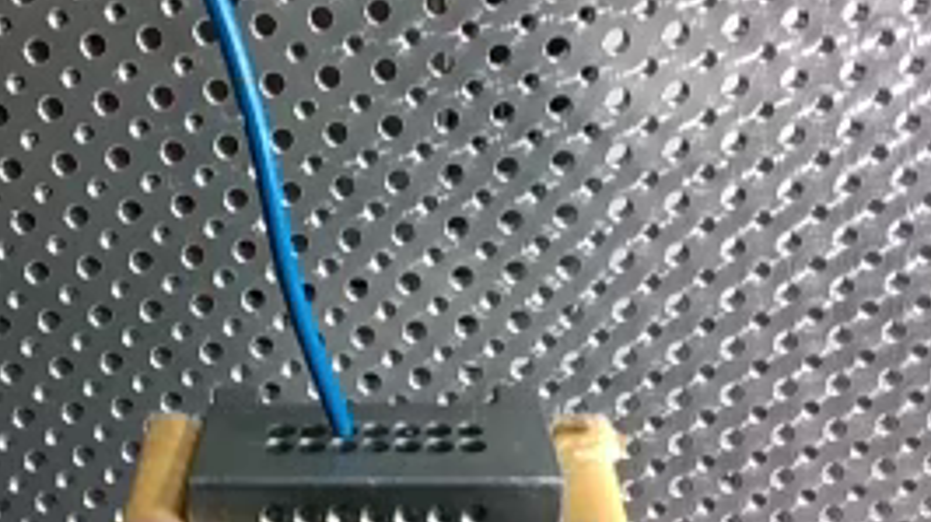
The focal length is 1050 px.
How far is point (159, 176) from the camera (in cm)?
39.0
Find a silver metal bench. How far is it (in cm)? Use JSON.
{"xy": [757, 204], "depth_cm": 38.5}
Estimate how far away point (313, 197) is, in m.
0.387
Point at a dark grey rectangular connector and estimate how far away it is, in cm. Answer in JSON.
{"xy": [372, 467], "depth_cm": 11.3}
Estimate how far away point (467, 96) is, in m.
0.372
